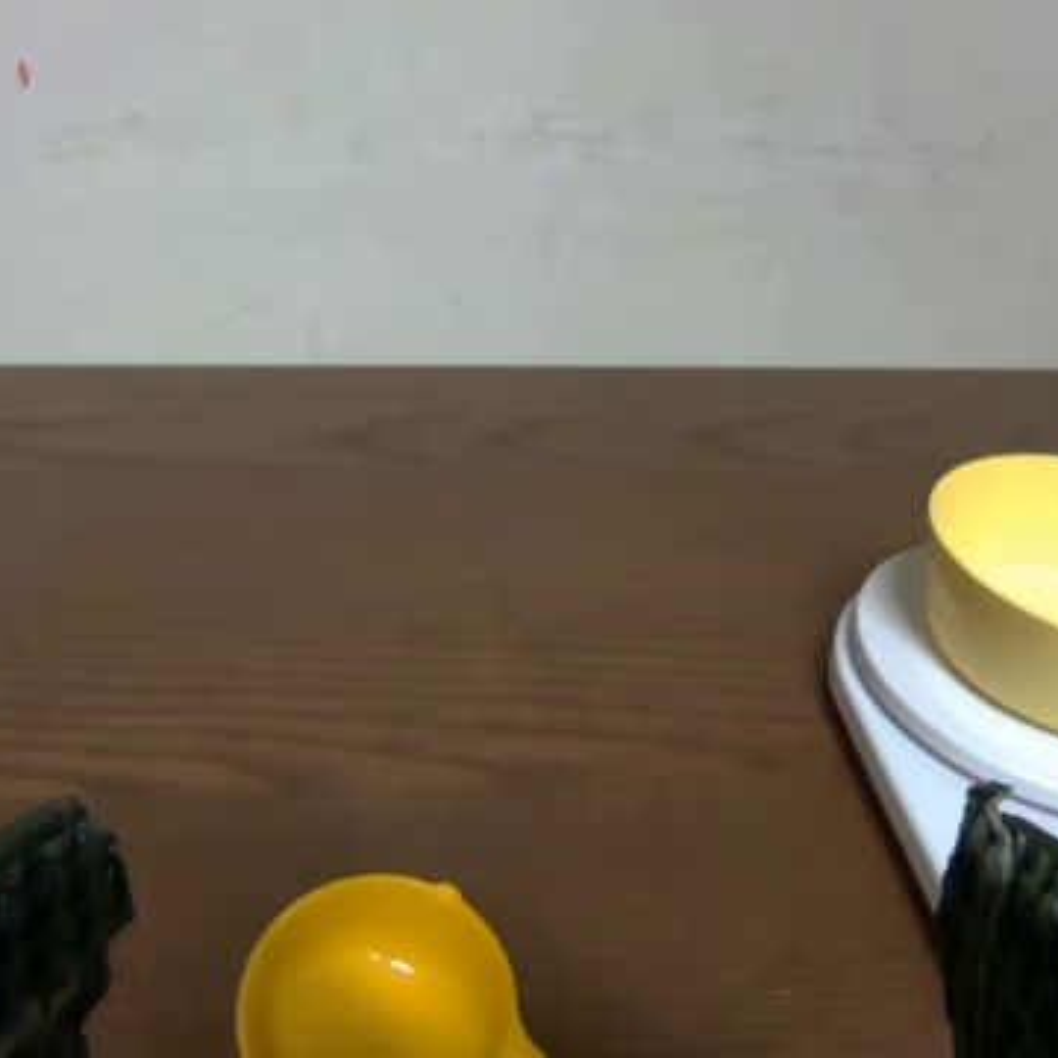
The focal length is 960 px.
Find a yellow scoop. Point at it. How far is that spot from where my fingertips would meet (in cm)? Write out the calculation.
Where the fingertips would meet: pixel (529, 868), depth ≈ 9.5 cm
Yellow scoop: pixel (377, 971), depth ≈ 24.3 cm
Ahead = object depth - fingertip depth = 24.3 - 9.5 = 14.8 cm
Right of the fingertips ≈ -4.0 cm
Down from the fingertips ≈ 7.9 cm
Distance = √(ahead² + right² + down²) = √(14.8² + (-4.0)² + 7.9²) = 17.2 cm
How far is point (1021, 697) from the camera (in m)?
0.293
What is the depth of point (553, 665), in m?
0.370
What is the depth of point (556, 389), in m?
0.589
